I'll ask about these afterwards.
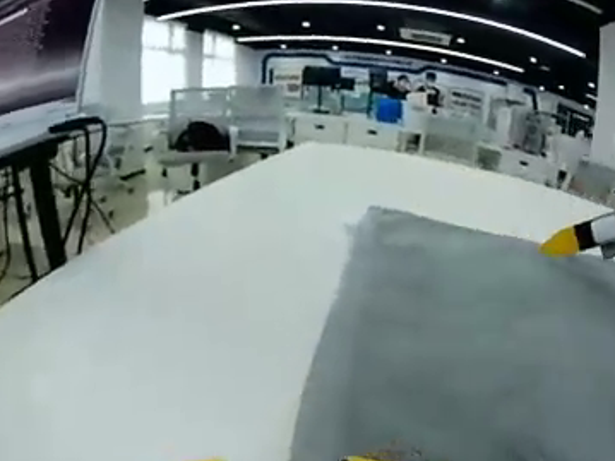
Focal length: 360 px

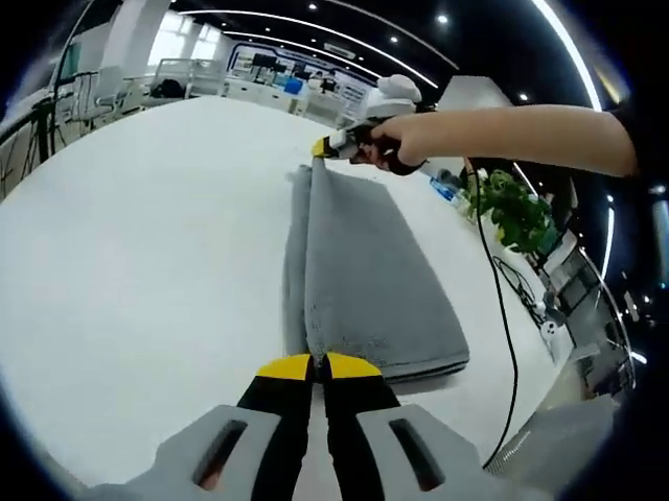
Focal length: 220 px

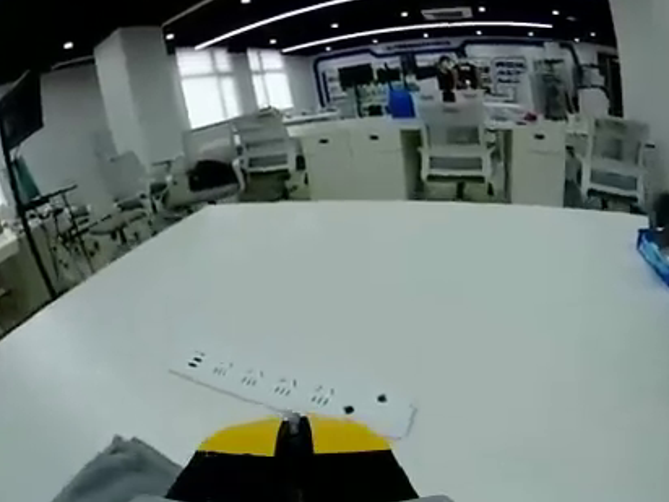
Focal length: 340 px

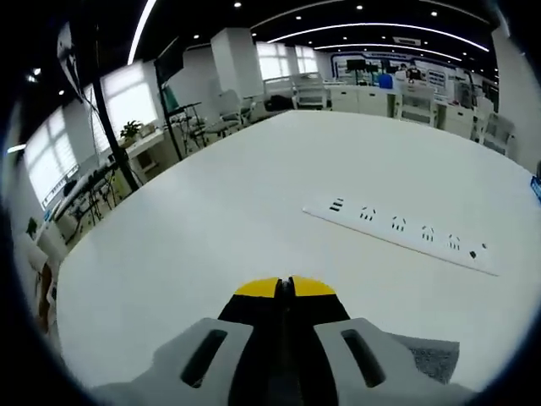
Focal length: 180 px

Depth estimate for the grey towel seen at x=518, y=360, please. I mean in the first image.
Around 17 centimetres.
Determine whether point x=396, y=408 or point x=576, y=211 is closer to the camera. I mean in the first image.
Point x=396, y=408, I think.
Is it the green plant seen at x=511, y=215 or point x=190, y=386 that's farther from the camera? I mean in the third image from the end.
It's the green plant seen at x=511, y=215.
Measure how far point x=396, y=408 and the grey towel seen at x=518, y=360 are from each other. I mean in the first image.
Best guess: 9 centimetres.
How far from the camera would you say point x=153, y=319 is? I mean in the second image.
Roughly 11 centimetres.
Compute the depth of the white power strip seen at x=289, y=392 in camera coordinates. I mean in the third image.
33 centimetres, roughly.
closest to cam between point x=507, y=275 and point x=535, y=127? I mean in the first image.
Pretty sure it's point x=507, y=275.
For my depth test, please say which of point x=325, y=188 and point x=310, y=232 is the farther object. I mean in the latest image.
point x=325, y=188
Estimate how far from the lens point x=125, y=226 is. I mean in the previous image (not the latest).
It's roughly 257 centimetres from the lens.
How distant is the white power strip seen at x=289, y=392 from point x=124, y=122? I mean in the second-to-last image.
Close to 453 centimetres.
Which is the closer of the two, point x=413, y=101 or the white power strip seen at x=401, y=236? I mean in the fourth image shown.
It looks like the white power strip seen at x=401, y=236 is nearer.
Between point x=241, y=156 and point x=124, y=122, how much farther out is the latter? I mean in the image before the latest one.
Around 91 centimetres, I think.
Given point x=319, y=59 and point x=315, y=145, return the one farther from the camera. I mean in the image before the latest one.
Point x=319, y=59 sits farther back.
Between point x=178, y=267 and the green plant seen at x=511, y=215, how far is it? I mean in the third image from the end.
Just about 85 centimetres.
